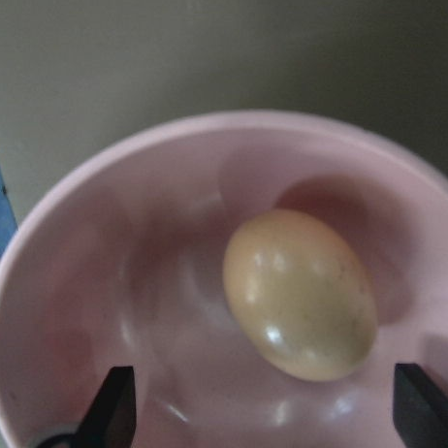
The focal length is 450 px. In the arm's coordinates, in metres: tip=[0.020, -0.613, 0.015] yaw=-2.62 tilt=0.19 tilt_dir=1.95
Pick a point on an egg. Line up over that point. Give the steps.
Egg: at (300, 300)
Going straight down, the gripper lands at: (260, 363)
Gap right in the image ≈ 0.009 m
Gap up in the image ≈ 0.042 m
Image right, in the arm's axes = (cos(yaw), sin(yaw)) = (cos(-2.62), sin(-2.62)) = (-0.867, -0.498)
Image up, in the arm's axes = (-sin(yaw), cos(yaw)) = (0.498, -0.867)
Move = gap right · image right + gap up · image up = 0.009 · (-0.867, -0.498) + 0.042 · (0.498, -0.867) = (0.013, -0.041) m
Target = tip + move = (0.020, -0.613) + (0.013, -0.041) = (0.033, -0.654) m
Distance to move = √(0.013² + (-0.041)²) = 0.043 m
Already lined up (within 0.02 m)? 0.043 ≥ 0.02, so no
